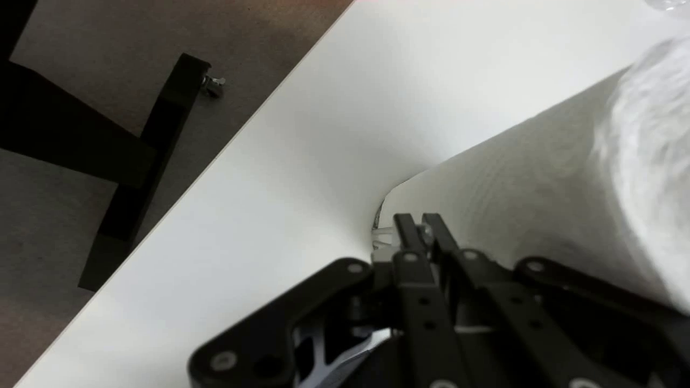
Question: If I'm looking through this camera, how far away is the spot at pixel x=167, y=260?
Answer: 35.5 cm or so.

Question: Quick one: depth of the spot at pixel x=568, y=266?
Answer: Approximately 12.7 cm.

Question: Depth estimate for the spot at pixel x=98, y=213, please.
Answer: Approximately 107.1 cm.

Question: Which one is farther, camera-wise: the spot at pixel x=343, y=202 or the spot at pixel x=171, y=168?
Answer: The spot at pixel x=171, y=168, by depth.

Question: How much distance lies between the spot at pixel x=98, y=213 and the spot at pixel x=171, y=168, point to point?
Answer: They're about 22.2 cm apart.

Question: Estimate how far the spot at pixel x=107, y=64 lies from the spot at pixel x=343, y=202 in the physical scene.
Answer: Around 104.2 cm, point to point.

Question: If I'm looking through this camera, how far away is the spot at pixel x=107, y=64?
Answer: I'd say 109.8 cm.

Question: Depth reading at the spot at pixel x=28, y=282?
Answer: 103.3 cm, roughly.

